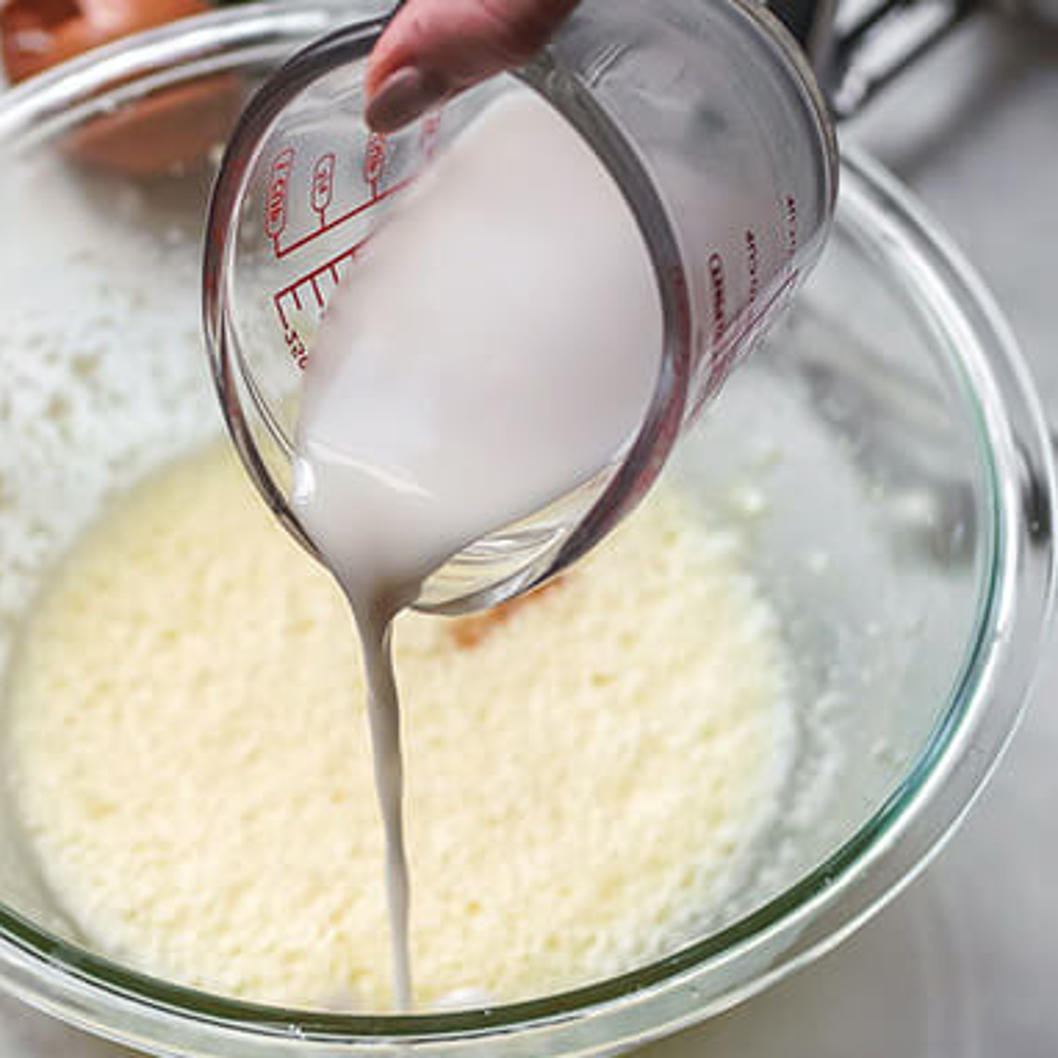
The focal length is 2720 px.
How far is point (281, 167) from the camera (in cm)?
47.5
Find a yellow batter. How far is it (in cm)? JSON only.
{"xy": [499, 757], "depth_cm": 56.3}
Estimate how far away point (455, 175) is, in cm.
45.2
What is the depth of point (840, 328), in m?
0.573
